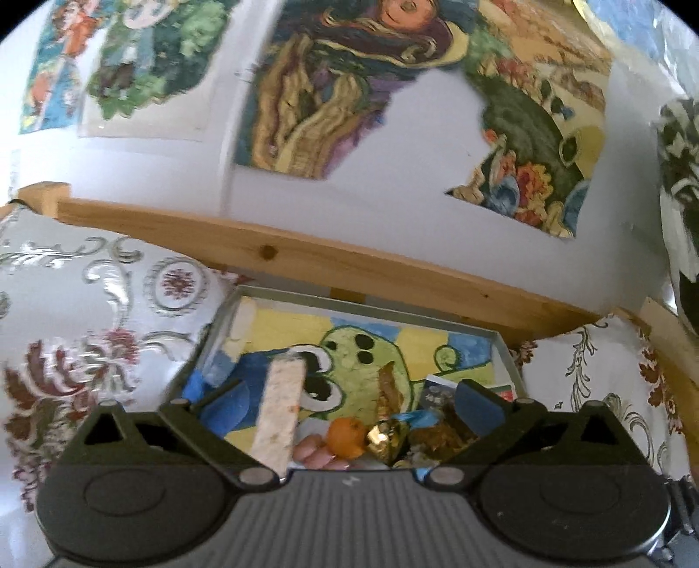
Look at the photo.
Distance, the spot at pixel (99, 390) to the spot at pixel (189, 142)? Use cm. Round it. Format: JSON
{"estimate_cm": 34}
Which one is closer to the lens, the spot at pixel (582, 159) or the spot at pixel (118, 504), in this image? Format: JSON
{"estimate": "spot at pixel (118, 504)"}
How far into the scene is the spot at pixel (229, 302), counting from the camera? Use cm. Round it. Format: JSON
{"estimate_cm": 35}
